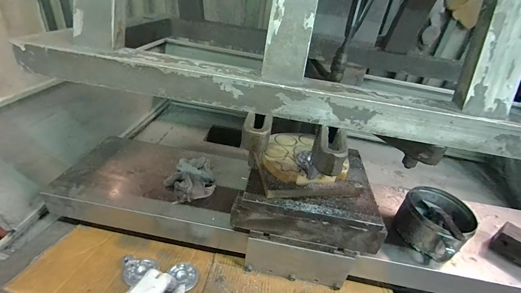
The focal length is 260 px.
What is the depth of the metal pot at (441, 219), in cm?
58.9
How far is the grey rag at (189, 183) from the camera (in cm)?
63.3
